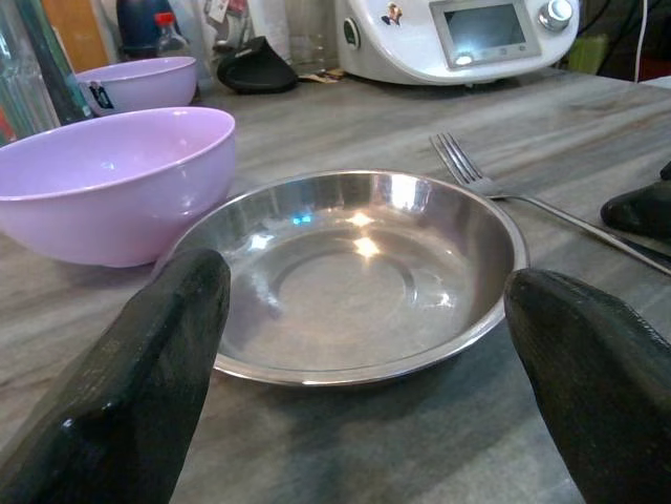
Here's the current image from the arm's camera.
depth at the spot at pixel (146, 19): 21 inches
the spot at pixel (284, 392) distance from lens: 6 inches
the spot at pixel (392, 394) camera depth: 6 inches
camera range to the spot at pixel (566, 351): 3 inches
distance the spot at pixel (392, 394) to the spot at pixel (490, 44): 18 inches
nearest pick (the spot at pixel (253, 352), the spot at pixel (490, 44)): the spot at pixel (253, 352)
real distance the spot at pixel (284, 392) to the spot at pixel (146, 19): 22 inches
